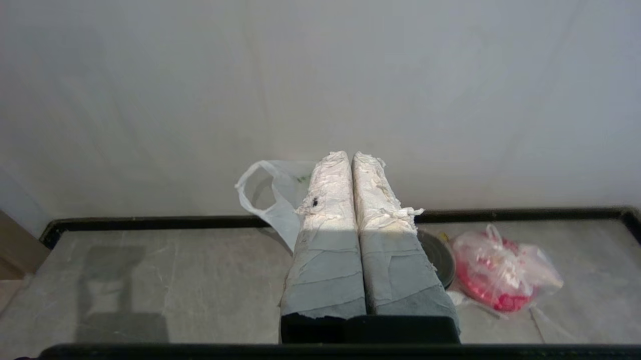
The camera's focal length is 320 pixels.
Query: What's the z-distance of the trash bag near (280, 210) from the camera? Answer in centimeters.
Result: It's 66.8 cm away.
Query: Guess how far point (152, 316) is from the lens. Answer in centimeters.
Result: I'd say 73.6 cm.
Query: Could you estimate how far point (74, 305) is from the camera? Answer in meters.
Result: Point (74, 305) sits about 0.761 m away.
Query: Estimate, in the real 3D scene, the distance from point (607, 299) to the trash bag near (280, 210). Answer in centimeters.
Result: About 77.6 cm apart.
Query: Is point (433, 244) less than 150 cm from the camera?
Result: yes
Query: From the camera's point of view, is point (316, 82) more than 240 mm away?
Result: yes
